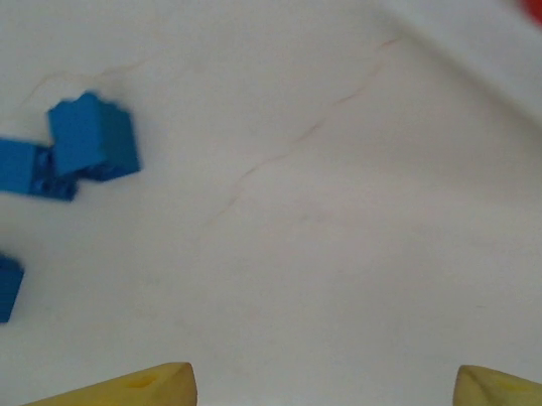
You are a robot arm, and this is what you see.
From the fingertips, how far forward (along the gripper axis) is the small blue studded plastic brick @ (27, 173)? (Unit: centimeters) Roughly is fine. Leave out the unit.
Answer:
15
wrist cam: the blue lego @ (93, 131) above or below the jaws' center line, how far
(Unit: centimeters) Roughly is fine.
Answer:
3 up
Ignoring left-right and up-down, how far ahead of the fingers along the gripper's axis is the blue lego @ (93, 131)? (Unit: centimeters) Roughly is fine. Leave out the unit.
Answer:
15
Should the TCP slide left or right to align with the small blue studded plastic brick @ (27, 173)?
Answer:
left
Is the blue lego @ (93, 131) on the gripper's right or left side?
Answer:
left
